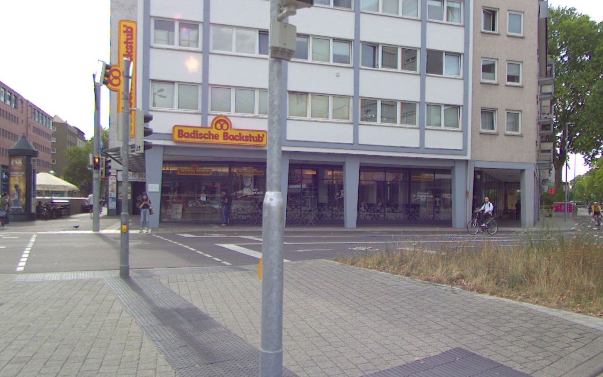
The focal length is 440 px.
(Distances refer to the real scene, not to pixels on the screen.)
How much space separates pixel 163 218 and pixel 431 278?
16261 millimetres

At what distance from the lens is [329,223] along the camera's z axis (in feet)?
69.3

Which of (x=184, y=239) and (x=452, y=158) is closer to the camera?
(x=184, y=239)

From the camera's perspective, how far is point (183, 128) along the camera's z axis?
65.9 feet

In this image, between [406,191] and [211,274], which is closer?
[211,274]

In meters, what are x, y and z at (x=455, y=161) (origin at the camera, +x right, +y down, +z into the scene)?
(8.74, -1.47, 25.13)

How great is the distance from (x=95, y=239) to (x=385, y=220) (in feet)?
48.5

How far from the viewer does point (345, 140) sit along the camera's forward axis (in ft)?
74.5

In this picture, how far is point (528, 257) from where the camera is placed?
713 cm

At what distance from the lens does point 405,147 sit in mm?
23712

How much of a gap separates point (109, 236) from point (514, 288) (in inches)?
463

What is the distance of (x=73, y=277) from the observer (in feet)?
24.9

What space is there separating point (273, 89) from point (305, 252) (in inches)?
291

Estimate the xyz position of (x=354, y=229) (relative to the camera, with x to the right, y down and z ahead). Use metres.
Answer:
(2.20, 1.66, 18.45)

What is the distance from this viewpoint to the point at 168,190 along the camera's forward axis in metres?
28.4

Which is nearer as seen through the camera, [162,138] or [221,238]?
[221,238]

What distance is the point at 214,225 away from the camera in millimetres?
19456

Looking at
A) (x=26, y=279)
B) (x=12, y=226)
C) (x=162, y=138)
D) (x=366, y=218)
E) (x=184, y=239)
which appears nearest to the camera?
(x=26, y=279)

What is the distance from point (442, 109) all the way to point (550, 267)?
18.8 metres

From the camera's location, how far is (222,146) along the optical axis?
21.3m

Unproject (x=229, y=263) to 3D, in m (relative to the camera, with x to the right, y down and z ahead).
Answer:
(-1.50, 1.52, 9.01)

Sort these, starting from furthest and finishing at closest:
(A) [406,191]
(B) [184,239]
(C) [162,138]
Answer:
(A) [406,191] → (C) [162,138] → (B) [184,239]

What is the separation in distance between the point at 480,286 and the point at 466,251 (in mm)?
2780
